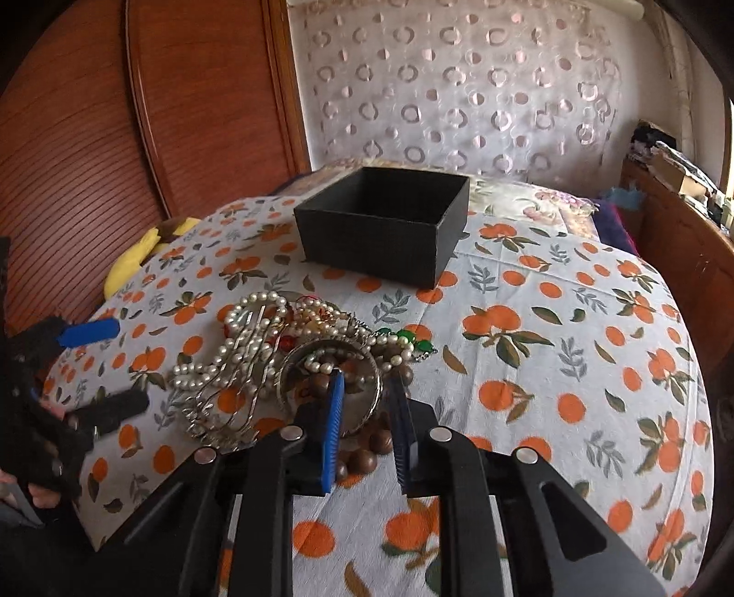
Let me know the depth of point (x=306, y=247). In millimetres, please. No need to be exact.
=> 255 mm
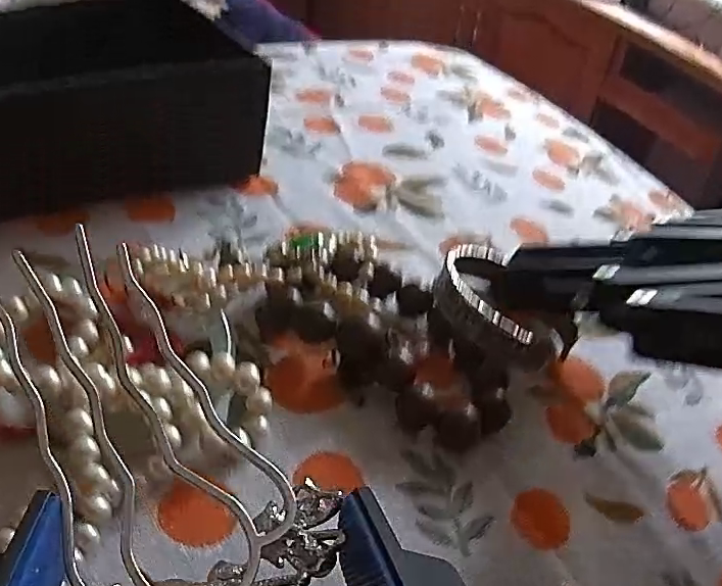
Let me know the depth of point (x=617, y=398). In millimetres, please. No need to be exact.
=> 230 mm
